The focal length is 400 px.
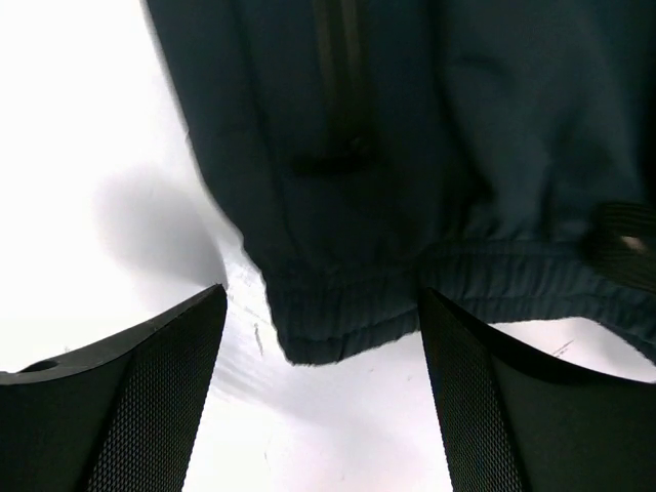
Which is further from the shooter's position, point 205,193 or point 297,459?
point 297,459

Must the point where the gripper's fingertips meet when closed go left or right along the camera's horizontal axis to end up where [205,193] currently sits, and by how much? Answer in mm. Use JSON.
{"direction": "left", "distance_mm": 39}

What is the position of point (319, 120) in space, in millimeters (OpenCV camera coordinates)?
(-5, -41, 131)

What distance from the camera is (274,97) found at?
125mm

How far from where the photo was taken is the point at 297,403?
0.197 metres

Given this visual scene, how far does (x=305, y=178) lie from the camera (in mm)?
139

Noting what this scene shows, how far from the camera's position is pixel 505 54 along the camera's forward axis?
0.127 meters

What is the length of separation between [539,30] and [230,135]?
0.104 metres

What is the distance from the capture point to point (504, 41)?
125mm

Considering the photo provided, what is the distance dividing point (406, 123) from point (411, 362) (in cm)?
11.8

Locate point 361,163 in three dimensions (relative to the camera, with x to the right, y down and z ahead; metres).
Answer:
(0.010, -0.028, 0.140)

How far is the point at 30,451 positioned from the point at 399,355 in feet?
0.518

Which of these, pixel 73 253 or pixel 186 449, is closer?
pixel 186 449

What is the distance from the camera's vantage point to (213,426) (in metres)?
0.193

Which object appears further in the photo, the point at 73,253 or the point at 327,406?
the point at 327,406

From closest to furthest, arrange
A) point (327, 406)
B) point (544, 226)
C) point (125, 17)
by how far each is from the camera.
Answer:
point (125, 17)
point (544, 226)
point (327, 406)

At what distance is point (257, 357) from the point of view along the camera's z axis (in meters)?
0.178

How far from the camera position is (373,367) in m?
0.195

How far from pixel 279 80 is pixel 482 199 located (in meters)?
0.086

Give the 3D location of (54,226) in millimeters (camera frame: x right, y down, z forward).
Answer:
(-94, -6, 133)

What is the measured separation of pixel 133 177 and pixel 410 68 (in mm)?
97

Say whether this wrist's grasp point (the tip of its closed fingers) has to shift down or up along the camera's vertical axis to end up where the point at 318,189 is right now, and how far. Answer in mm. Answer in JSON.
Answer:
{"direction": "up", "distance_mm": 38}

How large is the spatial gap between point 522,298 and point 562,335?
0.058 metres

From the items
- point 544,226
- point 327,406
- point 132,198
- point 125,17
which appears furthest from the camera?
point 327,406

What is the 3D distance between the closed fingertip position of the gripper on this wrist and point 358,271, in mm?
19

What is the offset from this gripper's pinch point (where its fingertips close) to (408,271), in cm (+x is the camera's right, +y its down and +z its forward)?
(3.6, -0.8, 1.1)

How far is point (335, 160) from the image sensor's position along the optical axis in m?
0.138
